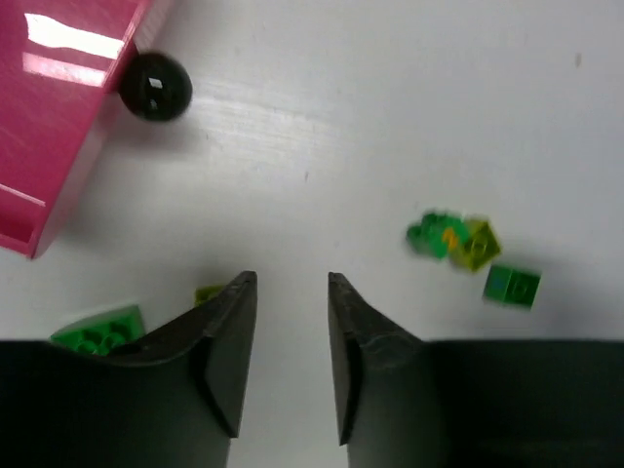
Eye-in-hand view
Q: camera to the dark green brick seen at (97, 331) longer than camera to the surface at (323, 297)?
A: no
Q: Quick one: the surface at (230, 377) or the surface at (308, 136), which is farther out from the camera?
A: the surface at (308, 136)
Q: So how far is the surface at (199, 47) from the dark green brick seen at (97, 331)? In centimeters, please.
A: 19.1 cm
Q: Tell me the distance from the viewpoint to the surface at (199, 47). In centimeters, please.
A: 24.4 cm
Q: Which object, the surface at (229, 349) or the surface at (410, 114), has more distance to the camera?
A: the surface at (410, 114)
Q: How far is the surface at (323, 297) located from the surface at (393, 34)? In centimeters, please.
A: 19.9 cm
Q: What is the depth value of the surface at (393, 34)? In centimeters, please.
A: 27.4 cm
